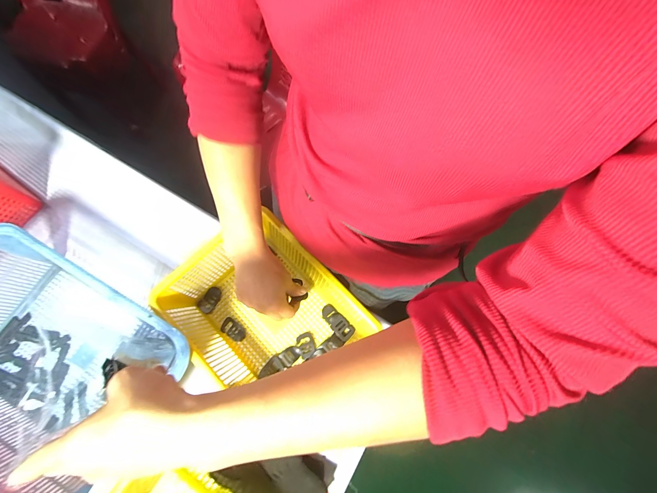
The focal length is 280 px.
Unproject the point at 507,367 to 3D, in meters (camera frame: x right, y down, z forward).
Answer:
(0.087, 0.059, 0.138)

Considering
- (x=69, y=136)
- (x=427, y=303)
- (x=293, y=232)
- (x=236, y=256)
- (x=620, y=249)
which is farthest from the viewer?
(x=69, y=136)

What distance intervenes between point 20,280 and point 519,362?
661 millimetres

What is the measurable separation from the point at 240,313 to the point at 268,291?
0.428ft

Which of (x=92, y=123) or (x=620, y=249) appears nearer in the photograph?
(x=620, y=249)

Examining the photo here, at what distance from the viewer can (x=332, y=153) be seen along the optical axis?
0.243 meters

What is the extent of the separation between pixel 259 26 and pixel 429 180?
0.659 feet

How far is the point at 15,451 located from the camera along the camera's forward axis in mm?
372

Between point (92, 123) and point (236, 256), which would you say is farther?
point (92, 123)

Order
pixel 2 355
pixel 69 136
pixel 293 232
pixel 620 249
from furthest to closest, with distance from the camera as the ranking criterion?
pixel 69 136 → pixel 2 355 → pixel 293 232 → pixel 620 249

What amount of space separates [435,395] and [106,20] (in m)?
1.513

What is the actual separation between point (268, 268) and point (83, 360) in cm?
35.1

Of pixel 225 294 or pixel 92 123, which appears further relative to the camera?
pixel 92 123

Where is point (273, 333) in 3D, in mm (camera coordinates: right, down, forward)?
(-90, 141, 460)

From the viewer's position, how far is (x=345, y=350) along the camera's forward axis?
7.23 inches

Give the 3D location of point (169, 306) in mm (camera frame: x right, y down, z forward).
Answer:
(-235, 88, 418)

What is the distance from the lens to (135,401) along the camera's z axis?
0.174 meters

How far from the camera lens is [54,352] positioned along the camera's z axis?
0.445 metres

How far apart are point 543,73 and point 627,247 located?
0.249 ft

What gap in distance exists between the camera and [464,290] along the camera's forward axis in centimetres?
18.6

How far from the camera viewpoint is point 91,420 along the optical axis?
17.7 centimetres

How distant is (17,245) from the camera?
1.377ft

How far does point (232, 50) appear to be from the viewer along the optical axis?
25.1cm
